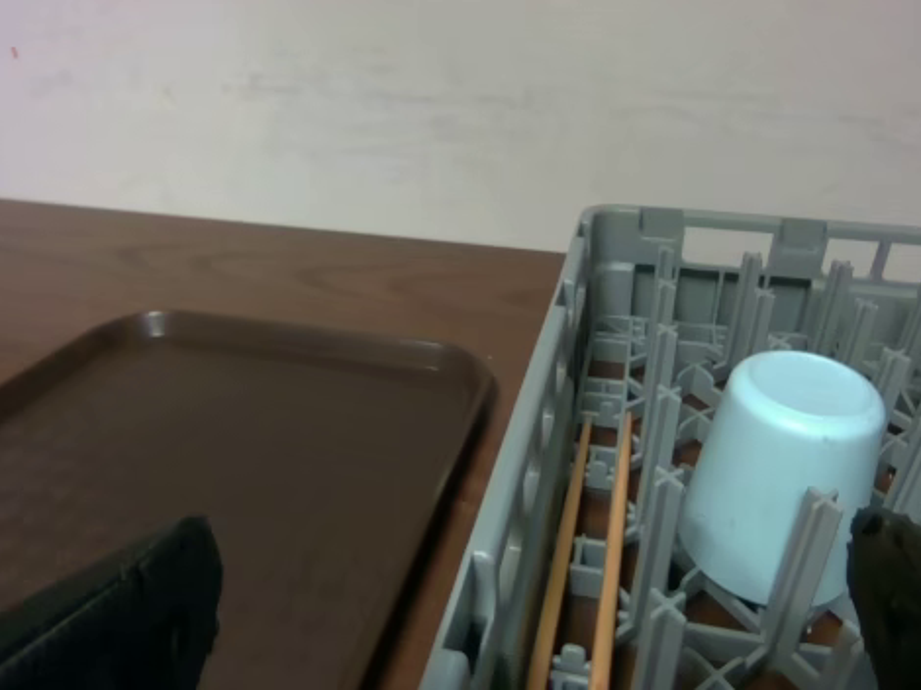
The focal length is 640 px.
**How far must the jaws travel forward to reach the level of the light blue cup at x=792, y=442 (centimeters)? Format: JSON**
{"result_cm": 12.0}

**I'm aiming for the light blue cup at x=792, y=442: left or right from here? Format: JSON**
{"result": "right"}

